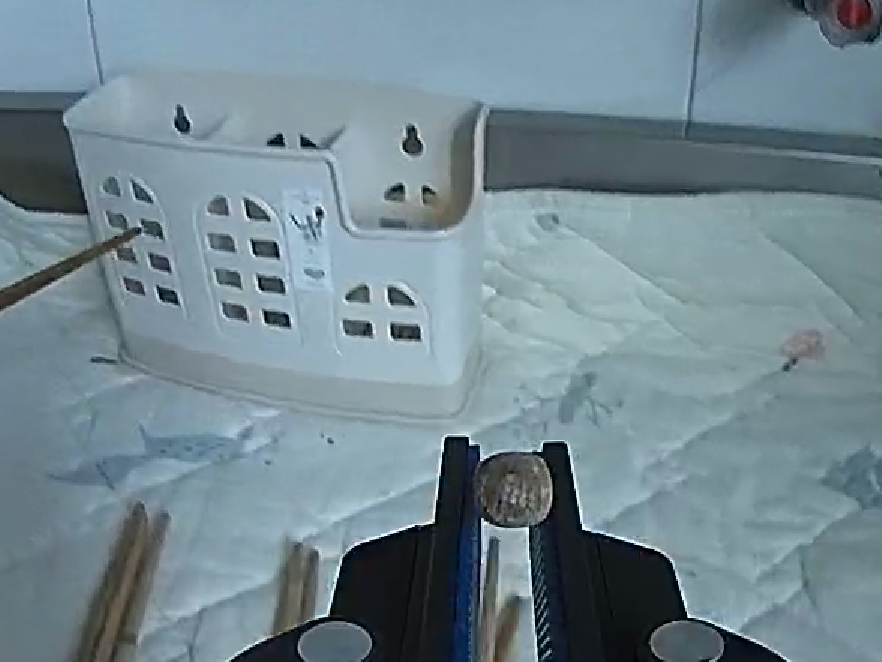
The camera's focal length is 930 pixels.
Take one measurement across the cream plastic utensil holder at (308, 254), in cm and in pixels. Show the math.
Real size: about 15.5 cm
Edges: (259, 395), (283, 78)
Apparent size = sqrt((283 - 259)^2 + (395 - 78)^2) = 318 px
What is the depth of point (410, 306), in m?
0.406
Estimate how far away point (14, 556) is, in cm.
34.9
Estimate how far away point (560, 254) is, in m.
0.470
